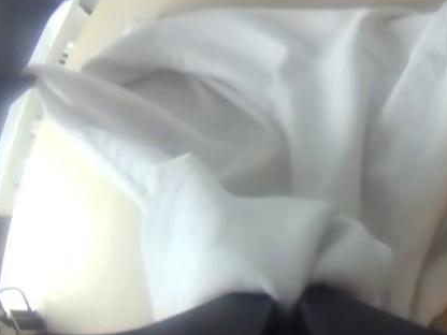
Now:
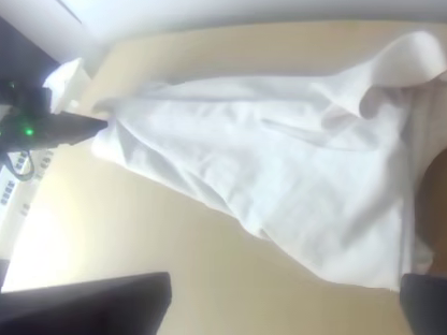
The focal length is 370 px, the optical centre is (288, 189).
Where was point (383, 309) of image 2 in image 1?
out of view
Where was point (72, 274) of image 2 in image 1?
[65, 240]
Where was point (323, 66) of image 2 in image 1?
out of view
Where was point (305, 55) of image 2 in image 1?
out of view
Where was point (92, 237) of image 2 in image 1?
[83, 200]
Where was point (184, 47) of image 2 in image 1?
out of view
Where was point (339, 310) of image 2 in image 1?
hidden
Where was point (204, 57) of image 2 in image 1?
out of view
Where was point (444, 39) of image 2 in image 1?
out of view
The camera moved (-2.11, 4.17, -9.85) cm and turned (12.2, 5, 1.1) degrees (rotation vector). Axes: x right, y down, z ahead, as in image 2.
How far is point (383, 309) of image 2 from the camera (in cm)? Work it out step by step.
Same point in image 1: out of view, so can't triangulate
Estimated depth ≈ 32.5 cm
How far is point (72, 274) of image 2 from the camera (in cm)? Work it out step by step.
Same point in image 1: (65, 240)
Lens distortion: too large to triangulate
Estimated depth ≈ 52.5 cm
